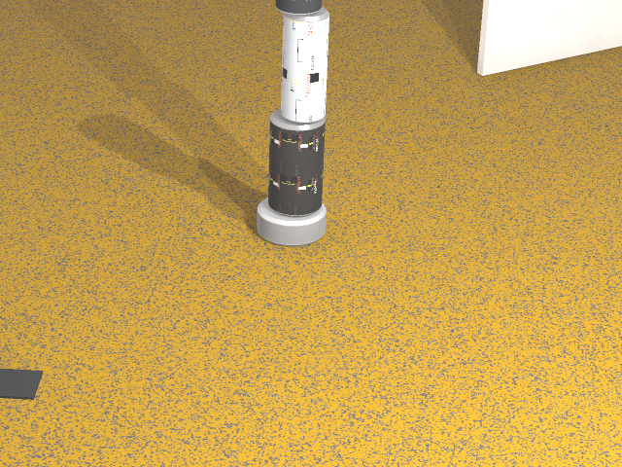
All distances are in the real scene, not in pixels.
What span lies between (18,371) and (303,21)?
50.6 cm

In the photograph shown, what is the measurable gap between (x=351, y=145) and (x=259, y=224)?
0.992ft

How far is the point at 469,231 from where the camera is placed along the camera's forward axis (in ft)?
6.412

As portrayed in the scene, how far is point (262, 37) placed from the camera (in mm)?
2520

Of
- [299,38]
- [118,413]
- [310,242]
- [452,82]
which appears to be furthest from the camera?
[452,82]

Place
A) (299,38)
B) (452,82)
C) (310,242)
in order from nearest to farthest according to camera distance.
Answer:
(299,38) → (310,242) → (452,82)

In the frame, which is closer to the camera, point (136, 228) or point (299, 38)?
point (299, 38)

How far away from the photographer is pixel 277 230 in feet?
6.205

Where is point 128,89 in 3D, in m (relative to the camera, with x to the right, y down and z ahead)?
(-0.270, -0.214, 2.315)

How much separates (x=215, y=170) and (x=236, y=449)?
62.5 cm

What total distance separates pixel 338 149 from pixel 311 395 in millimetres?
606

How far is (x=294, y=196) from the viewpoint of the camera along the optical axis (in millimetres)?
1877

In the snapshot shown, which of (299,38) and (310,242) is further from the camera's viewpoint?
(310,242)

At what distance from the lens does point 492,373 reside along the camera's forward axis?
5.477 ft

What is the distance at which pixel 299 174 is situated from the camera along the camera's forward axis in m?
1.864

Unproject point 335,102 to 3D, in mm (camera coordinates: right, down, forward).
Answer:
(36, -192, 2297)

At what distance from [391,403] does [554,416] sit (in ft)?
0.550

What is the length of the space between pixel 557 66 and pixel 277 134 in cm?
75.2

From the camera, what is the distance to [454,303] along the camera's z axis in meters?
1.797

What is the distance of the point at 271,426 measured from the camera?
1569 millimetres

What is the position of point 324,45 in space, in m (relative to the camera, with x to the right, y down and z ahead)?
(0.015, -0.217, 1.801)

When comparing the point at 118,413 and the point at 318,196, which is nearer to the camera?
the point at 118,413

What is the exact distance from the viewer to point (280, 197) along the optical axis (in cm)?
188.4
